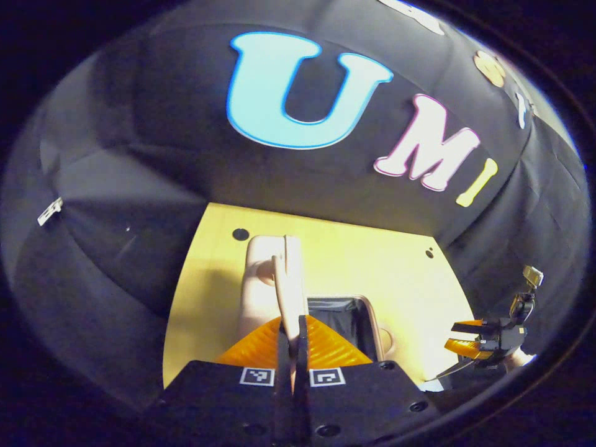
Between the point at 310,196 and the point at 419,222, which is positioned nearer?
the point at 310,196

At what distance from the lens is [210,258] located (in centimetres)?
54.8

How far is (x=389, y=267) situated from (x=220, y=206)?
2.264 ft

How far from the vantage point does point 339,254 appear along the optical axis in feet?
2.273

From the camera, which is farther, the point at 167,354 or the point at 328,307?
the point at 328,307

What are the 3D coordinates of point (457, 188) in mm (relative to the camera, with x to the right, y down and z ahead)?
(623, -160, 587)

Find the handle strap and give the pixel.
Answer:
(284, 285)

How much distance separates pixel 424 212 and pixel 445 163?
0.273m

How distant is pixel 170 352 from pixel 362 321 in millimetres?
499

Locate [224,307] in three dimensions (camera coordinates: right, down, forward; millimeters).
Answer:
(-188, 240, 447)

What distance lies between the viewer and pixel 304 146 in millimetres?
434

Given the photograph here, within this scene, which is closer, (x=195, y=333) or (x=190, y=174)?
(x=195, y=333)

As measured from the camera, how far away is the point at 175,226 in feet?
2.109

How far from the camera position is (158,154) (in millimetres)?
400

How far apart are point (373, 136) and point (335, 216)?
35.7cm

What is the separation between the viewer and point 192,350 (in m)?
0.325

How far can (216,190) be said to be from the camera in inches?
22.65

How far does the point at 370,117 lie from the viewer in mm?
387
